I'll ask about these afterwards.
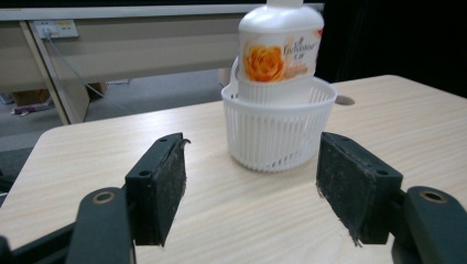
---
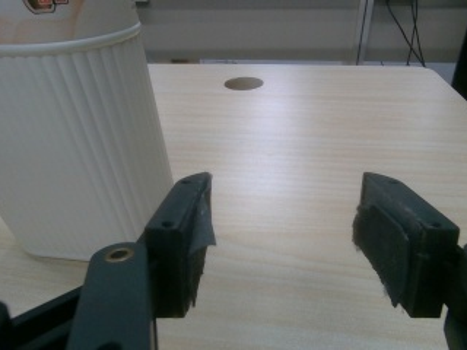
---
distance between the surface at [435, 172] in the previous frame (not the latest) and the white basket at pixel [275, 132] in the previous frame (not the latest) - 233 millimeters
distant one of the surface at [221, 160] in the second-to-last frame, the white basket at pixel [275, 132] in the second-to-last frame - the surface at [221, 160] in the second-to-last frame
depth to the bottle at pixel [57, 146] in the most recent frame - 138 millimeters
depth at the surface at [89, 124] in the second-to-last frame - 408 millimeters
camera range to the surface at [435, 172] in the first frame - 316 millimeters
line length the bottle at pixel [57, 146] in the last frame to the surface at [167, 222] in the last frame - 90 millimeters
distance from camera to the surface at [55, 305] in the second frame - 65 millimeters
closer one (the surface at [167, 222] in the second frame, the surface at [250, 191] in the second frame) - the surface at [167, 222] in the second frame
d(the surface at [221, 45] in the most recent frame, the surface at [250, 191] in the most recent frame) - 1500 millimeters
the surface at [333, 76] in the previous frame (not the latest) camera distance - 1515 millimeters
